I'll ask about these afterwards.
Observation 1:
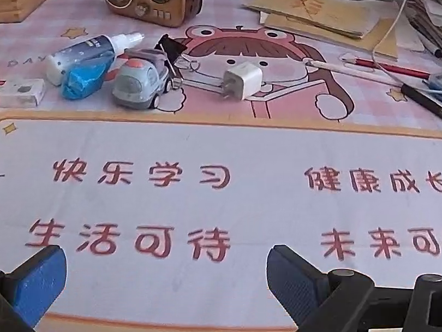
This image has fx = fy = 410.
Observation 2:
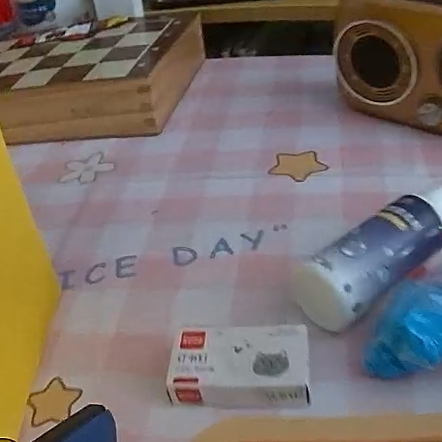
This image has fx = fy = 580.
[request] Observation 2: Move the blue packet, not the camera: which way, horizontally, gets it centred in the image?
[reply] left
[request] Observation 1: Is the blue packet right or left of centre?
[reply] left
